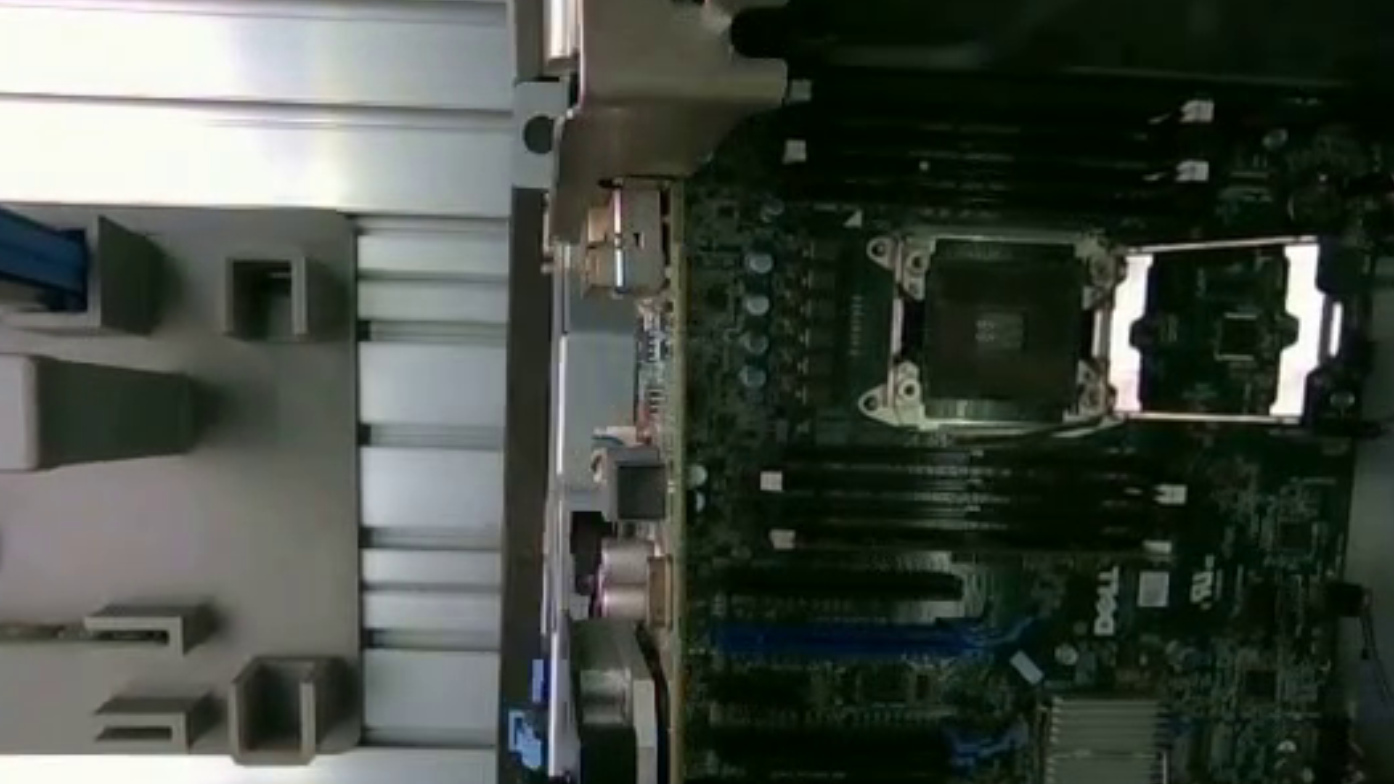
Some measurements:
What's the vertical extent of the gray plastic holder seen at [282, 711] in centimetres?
About 4.2 cm.
